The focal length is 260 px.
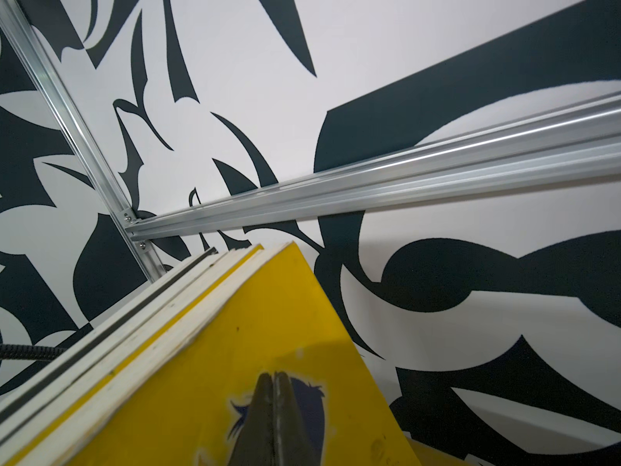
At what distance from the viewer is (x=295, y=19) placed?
0.662 ft

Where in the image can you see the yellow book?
[245, 343]

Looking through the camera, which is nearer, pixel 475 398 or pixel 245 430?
pixel 245 430

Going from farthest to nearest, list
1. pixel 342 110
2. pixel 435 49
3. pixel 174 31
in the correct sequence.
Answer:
1. pixel 174 31
2. pixel 342 110
3. pixel 435 49

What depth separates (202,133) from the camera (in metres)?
0.303

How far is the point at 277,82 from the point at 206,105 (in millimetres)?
99

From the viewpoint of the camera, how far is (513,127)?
0.542 ft

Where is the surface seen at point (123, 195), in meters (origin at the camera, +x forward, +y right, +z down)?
(0.479, -0.374, -0.070)

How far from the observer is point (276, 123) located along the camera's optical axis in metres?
0.252

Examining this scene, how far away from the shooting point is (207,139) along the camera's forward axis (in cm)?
30.4

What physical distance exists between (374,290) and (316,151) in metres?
0.152

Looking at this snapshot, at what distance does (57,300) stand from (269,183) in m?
0.450

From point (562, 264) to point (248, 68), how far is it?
0.285m

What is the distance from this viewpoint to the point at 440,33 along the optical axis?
0.173 m

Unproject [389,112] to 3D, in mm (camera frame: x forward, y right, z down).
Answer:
(205, 57, -85)

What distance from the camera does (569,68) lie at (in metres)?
0.159

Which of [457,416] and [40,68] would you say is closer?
[457,416]

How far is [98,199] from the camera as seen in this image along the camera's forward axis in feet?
1.533
